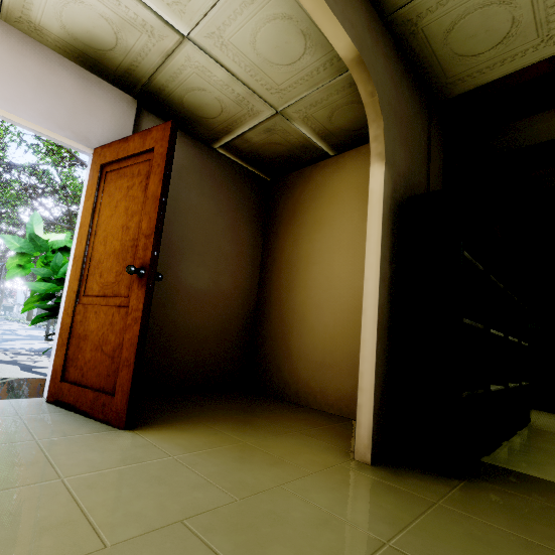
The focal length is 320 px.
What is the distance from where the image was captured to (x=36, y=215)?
11.3 feet

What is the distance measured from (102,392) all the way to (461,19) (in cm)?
340

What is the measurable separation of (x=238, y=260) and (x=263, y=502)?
116 inches

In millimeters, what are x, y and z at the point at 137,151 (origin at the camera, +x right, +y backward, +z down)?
(-1061, -2416, -945)

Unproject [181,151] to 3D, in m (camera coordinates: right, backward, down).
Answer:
(-1.03, -3.46, -1.34)

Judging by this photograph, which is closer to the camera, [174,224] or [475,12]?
[475,12]

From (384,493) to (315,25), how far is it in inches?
111

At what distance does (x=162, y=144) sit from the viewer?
2.29 m

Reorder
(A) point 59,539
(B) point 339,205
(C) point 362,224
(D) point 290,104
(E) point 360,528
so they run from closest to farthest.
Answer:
(A) point 59,539, (E) point 360,528, (D) point 290,104, (C) point 362,224, (B) point 339,205

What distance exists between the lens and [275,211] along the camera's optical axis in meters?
4.22

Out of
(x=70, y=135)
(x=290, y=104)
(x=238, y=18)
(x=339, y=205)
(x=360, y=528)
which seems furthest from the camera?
(x=339, y=205)

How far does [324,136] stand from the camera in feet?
11.3

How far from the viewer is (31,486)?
45.5 inches

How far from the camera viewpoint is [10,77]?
7.76 feet

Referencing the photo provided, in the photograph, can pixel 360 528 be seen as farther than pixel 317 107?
No

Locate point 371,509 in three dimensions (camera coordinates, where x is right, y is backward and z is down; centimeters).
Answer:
(38, -131, 95)

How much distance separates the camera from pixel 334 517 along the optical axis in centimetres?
121

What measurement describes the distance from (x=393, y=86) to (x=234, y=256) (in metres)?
2.31

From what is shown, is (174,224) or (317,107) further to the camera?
(174,224)

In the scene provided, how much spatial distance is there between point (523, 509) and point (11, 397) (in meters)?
3.29

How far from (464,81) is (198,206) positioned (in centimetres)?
262

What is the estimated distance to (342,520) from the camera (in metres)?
1.19

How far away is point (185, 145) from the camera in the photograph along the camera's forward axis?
3.50 metres
